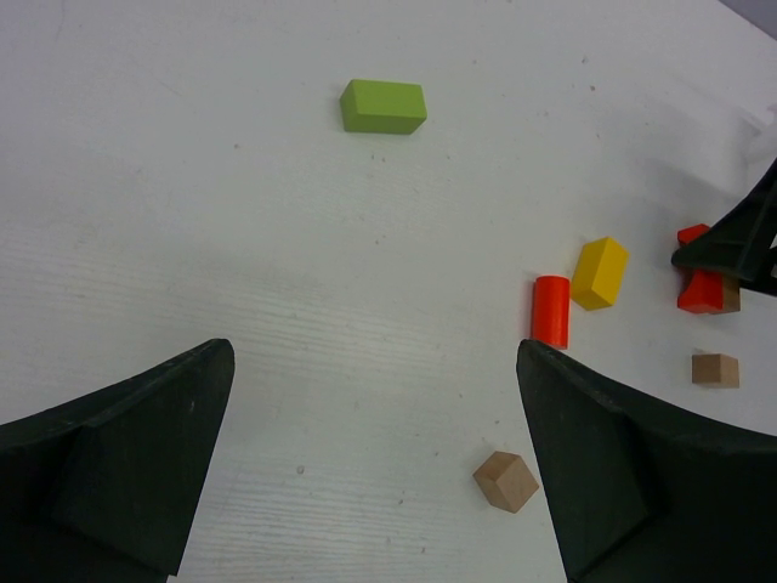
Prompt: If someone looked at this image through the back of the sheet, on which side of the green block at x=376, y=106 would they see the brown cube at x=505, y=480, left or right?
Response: left

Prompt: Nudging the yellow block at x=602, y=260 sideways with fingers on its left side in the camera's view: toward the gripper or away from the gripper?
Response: away from the gripper

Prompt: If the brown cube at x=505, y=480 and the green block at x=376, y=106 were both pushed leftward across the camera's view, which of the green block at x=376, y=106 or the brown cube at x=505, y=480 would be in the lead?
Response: the green block

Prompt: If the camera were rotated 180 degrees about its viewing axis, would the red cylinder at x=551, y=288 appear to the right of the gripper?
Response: no

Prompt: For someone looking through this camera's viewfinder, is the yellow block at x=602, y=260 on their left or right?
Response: right

